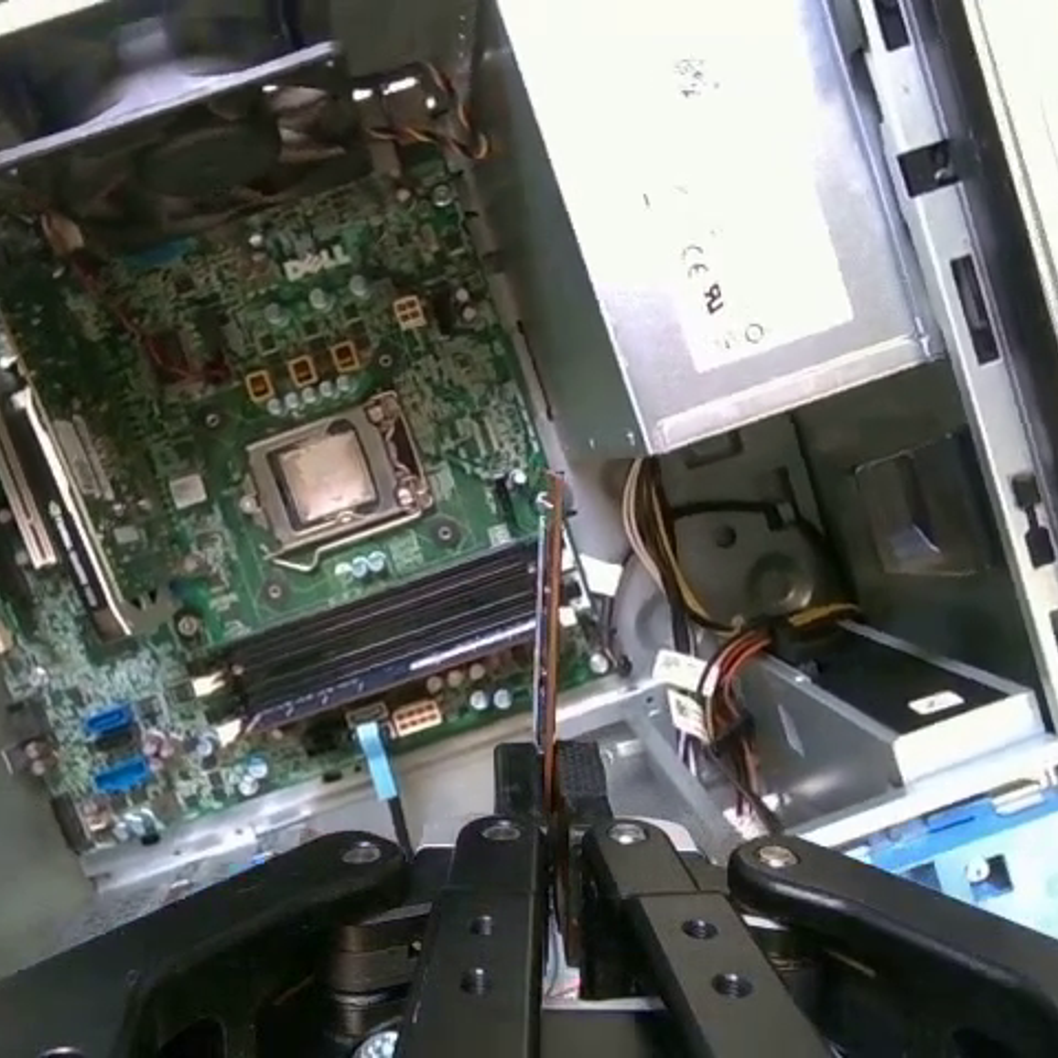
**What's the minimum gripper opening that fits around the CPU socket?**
about 5.0 cm

